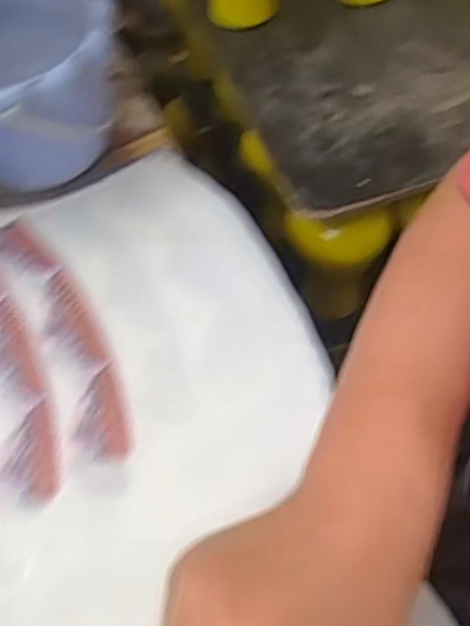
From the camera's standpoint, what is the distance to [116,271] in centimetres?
48.7

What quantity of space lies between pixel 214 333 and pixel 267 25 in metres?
0.456

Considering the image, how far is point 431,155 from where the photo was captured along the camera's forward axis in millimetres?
638

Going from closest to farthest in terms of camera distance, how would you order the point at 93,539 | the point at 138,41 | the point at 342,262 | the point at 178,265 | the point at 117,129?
1. the point at 93,539
2. the point at 178,265
3. the point at 117,129
4. the point at 342,262
5. the point at 138,41

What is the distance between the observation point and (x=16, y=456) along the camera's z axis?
1.377ft

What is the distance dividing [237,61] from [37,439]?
1.575ft

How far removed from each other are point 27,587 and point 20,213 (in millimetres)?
262

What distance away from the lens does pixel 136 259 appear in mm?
493

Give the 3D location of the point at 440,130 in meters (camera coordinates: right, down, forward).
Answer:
(0.201, -0.179, 0.657)

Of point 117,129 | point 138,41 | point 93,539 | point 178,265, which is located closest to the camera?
point 93,539

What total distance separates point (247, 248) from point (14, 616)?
0.272 meters

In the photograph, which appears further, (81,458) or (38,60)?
(38,60)

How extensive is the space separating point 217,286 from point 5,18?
0.265 meters

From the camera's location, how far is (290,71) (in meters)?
0.722

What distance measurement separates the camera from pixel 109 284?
481 millimetres

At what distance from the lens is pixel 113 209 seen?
512 millimetres

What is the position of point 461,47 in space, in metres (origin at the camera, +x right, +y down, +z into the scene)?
(0.246, -0.289, 0.724)

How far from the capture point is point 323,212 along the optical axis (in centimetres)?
60.4

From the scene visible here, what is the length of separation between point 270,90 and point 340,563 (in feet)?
1.856

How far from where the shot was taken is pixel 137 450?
41.8cm

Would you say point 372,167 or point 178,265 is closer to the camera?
point 178,265

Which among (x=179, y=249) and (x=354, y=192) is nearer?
(x=179, y=249)

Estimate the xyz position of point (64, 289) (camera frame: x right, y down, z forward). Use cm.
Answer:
(-11.9, -1.7, 47.6)
